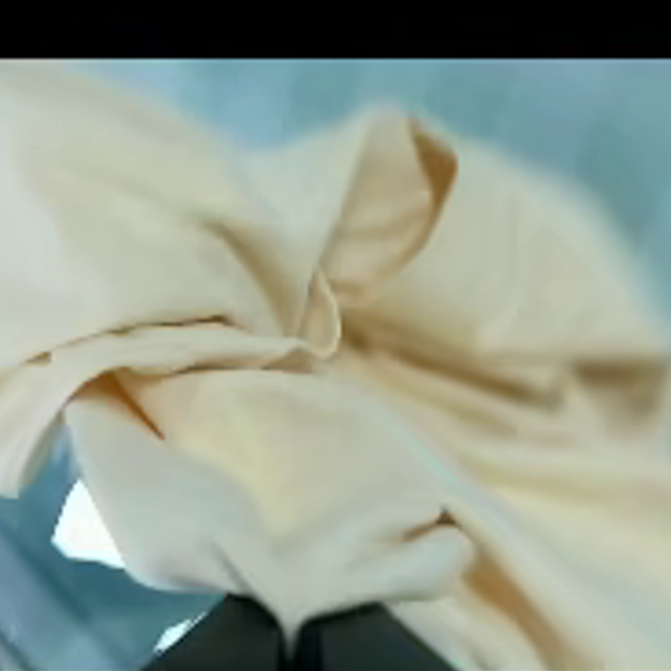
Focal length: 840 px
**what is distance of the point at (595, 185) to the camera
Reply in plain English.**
Close to 0.362 meters.

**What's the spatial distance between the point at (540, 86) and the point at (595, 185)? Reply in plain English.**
Approximately 0.049 meters.

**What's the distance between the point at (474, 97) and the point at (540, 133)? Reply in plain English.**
roughly 0.035 meters

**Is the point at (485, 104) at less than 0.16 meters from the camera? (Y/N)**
N

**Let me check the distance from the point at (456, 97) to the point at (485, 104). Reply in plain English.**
Looks like 0.014 meters.

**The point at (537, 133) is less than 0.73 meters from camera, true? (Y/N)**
Y

